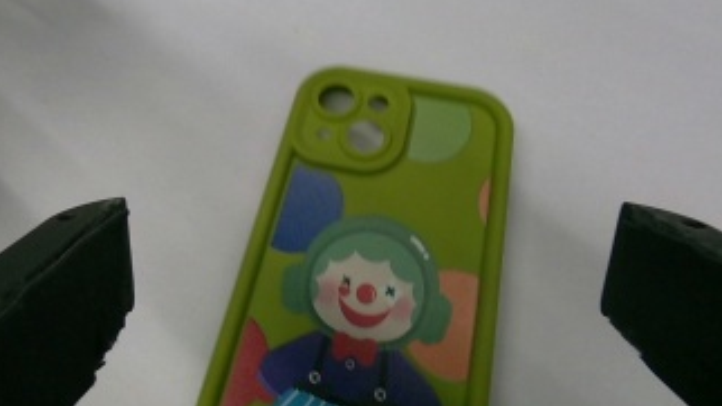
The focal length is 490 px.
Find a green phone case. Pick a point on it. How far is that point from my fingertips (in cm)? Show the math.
Where the fingertips would meet: at (356, 205), depth ≈ 11.2 cm
Green phone case: at (353, 355), depth ≈ 13.5 cm
Ahead = object depth - fingertip depth = 13.5 - 11.2 = 2.3 cm
Right of the fingertips ≈ 0.1 cm
Down from the fingertips ≈ 4.3 cm
Straight-line distance = √(ahead² + right² + down²) = √(2.3² + 0.1² + 4.3²) = 4.9 cm
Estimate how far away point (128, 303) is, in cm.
8.7
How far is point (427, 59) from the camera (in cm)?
19.1
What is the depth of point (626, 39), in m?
0.188
